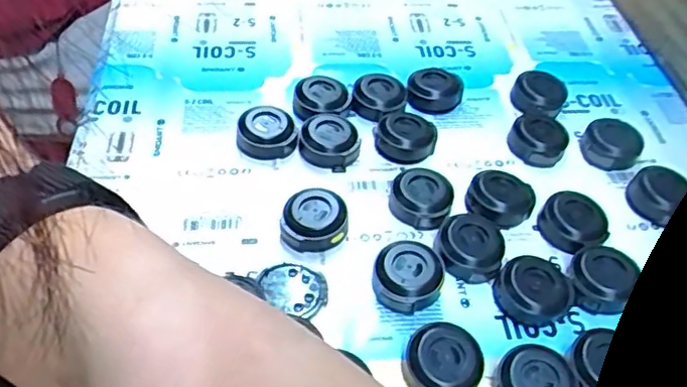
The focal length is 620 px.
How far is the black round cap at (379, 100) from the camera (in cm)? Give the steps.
Opposite edges: (352, 96), (406, 96)
Actual size ~ 3.0 cm
Apparent size = 406 - 352 = 54 px
Distance = focal length * actual size / apparent size = 620 * 3.0 / 54 = 34.4 cm
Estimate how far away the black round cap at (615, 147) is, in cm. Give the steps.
Opposite edges: (579, 144), (644, 144)
Actual size ~ 3.5 cm
Apparent size = 644 - 579 = 65 px
Distance = focal length * actual size / apparent size = 620 * 3.5 / 65 = 33.4 cm
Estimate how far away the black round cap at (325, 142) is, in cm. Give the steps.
Opposite edges: (298, 142), (361, 142)
Actual size ~ 3.2 cm
Apparent size = 361 - 298 = 63 px
Distance = focal length * actual size / apparent size = 620 * 3.2 / 63 = 31.5 cm
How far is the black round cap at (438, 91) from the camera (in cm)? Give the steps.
Opposite edges: (407, 91), (463, 91)
Actual size ~ 3.2 cm
Apparent size = 463 - 407 = 56 px
Distance = focal length * actual size / apparent size = 620 * 3.2 / 56 = 35.4 cm
